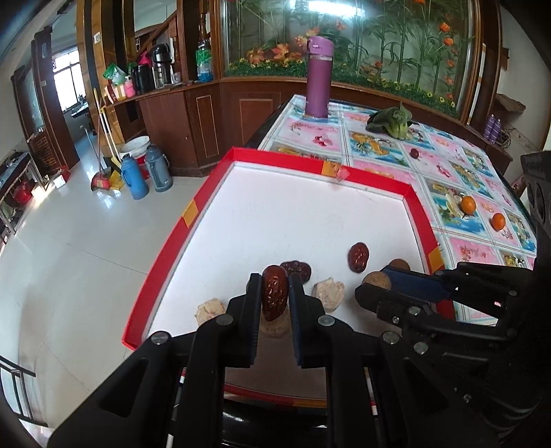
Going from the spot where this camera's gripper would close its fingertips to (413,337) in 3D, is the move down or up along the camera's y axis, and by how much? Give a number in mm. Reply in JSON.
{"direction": "down", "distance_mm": 18}

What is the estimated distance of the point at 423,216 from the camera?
21.3 centimetres

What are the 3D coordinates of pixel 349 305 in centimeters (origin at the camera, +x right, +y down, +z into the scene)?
(6.4, 6.5, 16.1)

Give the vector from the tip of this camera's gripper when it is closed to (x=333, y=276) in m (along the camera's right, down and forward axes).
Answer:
(0.054, 0.009, 0.050)

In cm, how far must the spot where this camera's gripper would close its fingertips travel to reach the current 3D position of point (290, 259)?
6.3

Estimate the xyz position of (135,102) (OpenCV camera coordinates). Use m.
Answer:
(-1.272, -1.149, 1.398)

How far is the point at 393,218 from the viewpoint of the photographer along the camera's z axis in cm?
24.1

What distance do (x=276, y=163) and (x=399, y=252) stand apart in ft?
0.63

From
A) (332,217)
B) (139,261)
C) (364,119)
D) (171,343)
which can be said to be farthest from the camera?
(139,261)

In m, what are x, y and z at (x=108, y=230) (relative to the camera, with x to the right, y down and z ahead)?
(-1.211, 0.021, 1.211)

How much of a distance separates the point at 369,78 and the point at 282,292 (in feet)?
4.84

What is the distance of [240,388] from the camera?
4.35 inches

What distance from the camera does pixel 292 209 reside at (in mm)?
236

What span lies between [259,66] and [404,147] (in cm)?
114.7

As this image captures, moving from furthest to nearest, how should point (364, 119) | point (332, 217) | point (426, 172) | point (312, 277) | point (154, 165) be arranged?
point (154, 165)
point (364, 119)
point (426, 172)
point (332, 217)
point (312, 277)

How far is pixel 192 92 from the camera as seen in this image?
1.09 metres

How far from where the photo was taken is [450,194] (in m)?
0.29

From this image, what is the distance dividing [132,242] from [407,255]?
1.42 meters

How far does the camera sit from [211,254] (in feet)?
0.62

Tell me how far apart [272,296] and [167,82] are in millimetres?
1761

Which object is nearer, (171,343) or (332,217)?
(171,343)

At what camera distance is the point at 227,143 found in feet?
4.95

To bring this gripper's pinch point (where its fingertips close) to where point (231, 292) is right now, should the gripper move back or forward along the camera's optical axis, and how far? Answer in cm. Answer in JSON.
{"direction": "forward", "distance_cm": 3.6}

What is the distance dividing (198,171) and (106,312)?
1.19 metres

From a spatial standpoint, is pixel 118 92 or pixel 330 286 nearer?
pixel 330 286

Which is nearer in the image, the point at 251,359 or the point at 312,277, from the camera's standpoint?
the point at 251,359

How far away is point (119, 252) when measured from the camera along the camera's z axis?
1.09m
